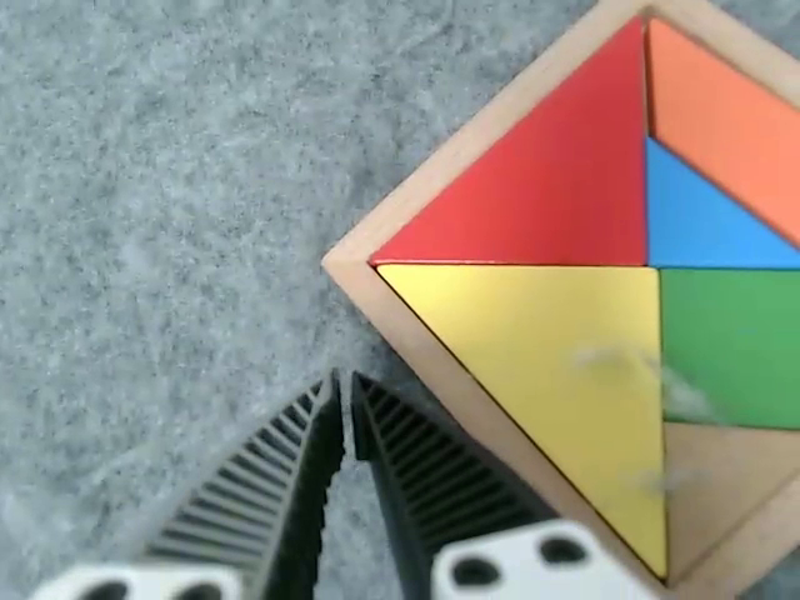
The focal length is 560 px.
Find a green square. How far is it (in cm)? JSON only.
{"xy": [730, 338], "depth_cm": 12.4}
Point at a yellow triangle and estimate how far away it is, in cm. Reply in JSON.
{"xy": [550, 363], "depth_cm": 13.2}
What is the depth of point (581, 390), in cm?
12.9
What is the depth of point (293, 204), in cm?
15.5
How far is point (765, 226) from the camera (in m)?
0.126
